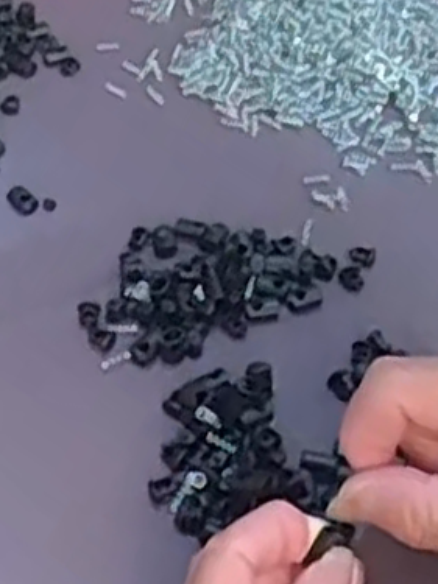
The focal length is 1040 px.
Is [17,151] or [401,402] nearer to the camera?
[401,402]

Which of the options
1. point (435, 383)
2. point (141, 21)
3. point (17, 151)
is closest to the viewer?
point (435, 383)

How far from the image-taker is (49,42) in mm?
595

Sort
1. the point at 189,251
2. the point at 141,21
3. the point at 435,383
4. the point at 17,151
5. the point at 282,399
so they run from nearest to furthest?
the point at 435,383, the point at 282,399, the point at 189,251, the point at 17,151, the point at 141,21

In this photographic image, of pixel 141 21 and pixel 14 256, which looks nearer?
pixel 14 256

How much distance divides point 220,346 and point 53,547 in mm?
106

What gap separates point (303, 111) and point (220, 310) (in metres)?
0.146

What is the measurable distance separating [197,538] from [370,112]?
0.838 feet

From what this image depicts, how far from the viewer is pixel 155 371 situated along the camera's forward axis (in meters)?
0.445

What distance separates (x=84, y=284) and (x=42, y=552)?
0.128 m

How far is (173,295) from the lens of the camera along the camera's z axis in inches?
18.25

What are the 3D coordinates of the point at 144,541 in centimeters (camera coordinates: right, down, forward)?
(-2.8, 9.2, 40.0)

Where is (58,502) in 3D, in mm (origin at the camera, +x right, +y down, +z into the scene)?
(-62, 80, 415)

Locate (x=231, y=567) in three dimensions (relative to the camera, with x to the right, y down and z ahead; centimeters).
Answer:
(0.4, 8.2, 32.4)

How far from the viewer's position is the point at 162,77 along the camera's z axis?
22.72 inches

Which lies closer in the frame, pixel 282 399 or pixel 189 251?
pixel 282 399

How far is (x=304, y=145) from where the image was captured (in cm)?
53.9

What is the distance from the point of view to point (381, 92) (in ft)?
1.813

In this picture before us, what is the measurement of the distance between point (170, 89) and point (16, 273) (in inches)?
5.86

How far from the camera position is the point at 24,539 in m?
0.405

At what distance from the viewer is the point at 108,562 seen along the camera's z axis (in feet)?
1.299

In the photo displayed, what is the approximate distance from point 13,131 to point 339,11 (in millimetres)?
193

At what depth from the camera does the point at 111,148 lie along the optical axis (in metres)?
0.541
